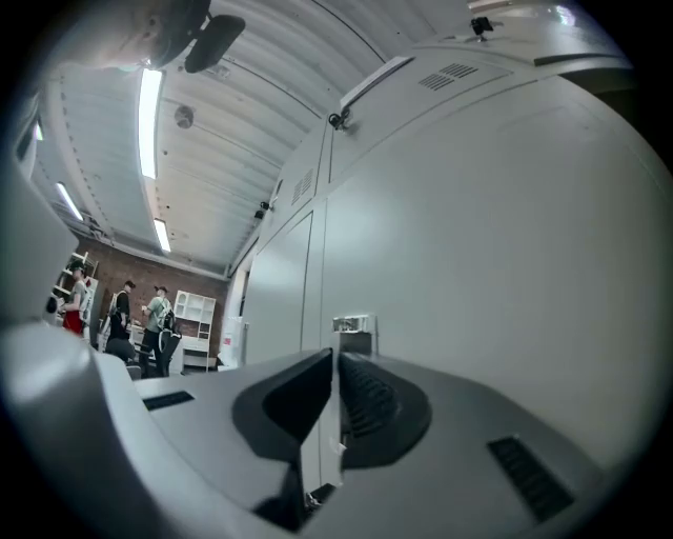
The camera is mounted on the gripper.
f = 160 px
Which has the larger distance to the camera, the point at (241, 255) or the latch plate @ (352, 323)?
point at (241, 255)
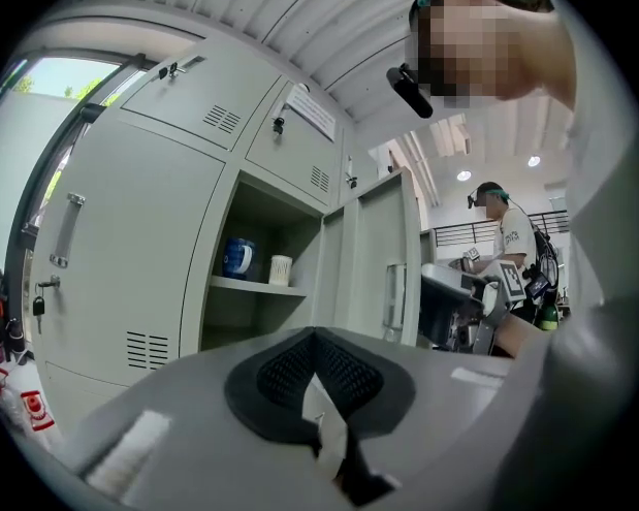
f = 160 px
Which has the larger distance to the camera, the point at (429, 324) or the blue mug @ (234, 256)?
blue mug @ (234, 256)
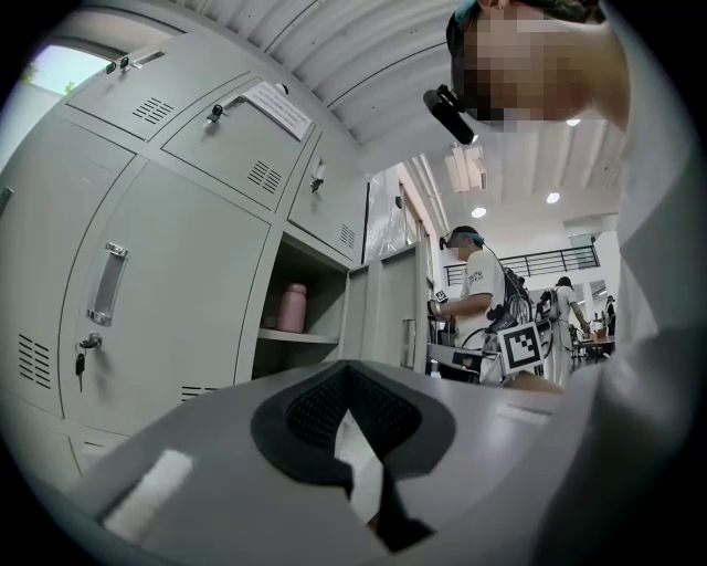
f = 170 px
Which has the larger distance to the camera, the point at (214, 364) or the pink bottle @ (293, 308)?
pink bottle @ (293, 308)
